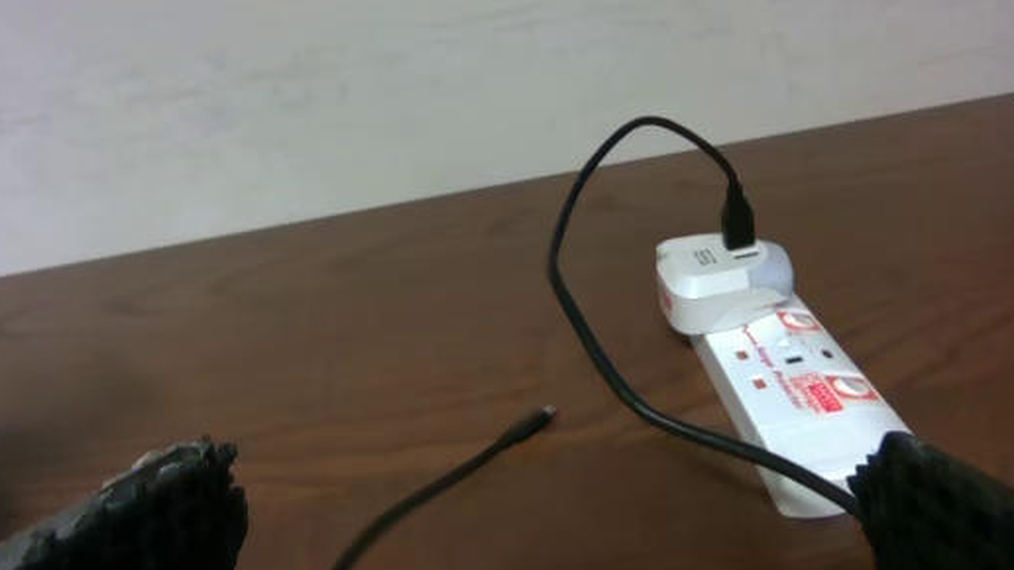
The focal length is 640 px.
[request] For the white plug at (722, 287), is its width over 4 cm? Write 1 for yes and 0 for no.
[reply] 1
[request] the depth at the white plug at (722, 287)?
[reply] Approximately 33 cm
